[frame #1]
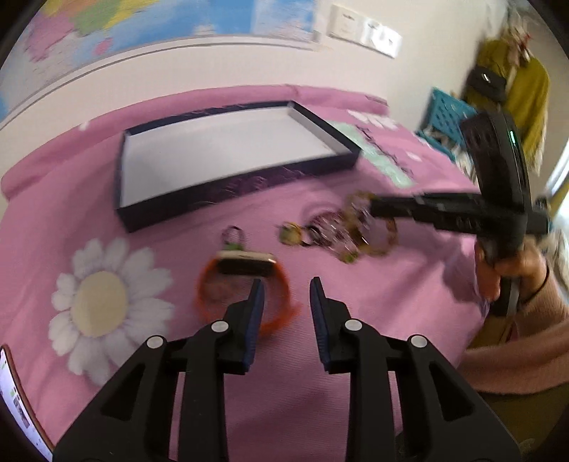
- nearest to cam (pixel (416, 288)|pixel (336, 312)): pixel (336, 312)
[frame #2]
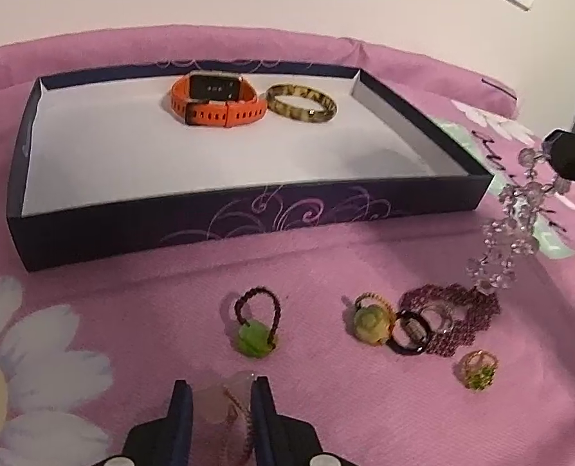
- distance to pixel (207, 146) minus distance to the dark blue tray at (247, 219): 6.2 cm
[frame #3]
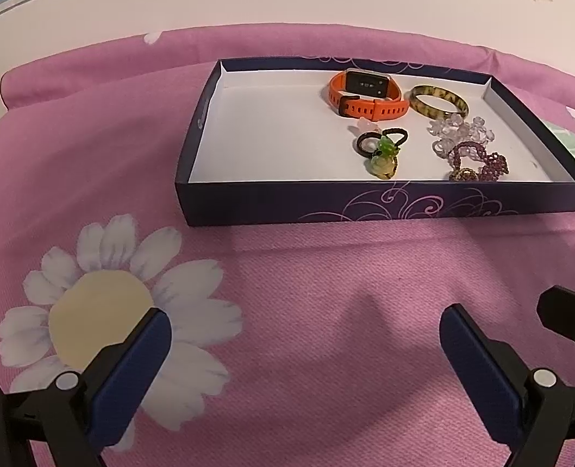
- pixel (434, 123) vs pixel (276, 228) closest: pixel (276, 228)
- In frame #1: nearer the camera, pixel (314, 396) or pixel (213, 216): pixel (314, 396)
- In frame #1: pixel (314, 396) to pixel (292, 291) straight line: 8.2 cm
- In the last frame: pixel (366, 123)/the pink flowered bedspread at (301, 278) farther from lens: pixel (366, 123)
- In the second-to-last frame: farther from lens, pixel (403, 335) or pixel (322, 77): pixel (322, 77)
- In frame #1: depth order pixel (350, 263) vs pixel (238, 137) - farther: pixel (238, 137)
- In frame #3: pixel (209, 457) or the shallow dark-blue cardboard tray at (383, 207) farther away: the shallow dark-blue cardboard tray at (383, 207)
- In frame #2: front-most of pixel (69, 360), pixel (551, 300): pixel (69, 360)
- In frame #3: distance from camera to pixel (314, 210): 18.1 cm
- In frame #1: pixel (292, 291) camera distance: 16.4 cm
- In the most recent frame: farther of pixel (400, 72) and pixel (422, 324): pixel (400, 72)
